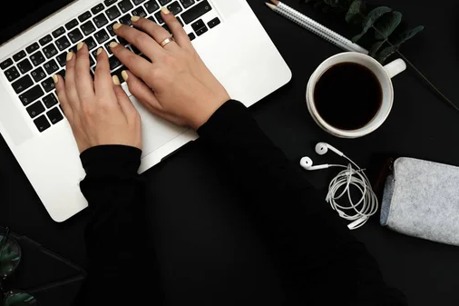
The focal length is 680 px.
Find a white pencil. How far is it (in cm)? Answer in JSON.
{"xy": [315, 26], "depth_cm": 91.1}
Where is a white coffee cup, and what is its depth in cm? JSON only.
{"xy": [381, 78], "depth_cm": 84.5}
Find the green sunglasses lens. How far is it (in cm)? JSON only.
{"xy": [1, 255], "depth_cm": 85.5}
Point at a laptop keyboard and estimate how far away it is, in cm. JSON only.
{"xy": [102, 34], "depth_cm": 88.3}
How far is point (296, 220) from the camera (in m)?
0.828
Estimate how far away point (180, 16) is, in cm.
88.8
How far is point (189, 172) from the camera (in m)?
0.913
